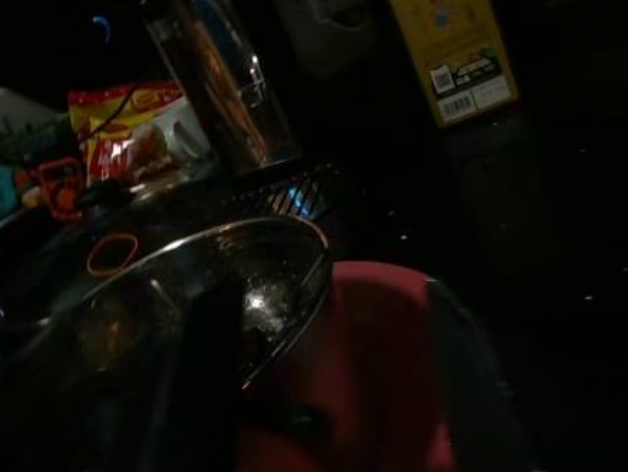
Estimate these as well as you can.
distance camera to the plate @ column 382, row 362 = 0.22 meters.
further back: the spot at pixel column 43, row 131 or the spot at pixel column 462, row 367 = The spot at pixel column 43, row 131.
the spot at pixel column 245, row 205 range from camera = 0.44 meters.
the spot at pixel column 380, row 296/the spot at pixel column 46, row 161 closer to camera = The spot at pixel column 380, row 296.
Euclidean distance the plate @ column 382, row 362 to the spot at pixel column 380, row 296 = 0.03 meters.
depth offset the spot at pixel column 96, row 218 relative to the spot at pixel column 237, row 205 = 0.10 meters.
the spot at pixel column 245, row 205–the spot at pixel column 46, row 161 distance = 0.39 meters.
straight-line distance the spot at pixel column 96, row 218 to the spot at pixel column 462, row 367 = 0.51 meters.
